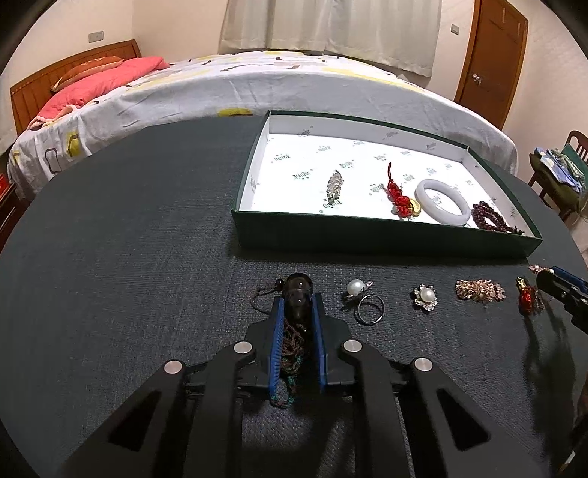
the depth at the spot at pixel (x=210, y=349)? 111 millimetres.
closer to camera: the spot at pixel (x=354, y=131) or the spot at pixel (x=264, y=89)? The spot at pixel (x=354, y=131).
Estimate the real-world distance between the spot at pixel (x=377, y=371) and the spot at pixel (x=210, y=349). 92 millimetres.
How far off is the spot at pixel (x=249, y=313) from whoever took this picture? 128 millimetres.
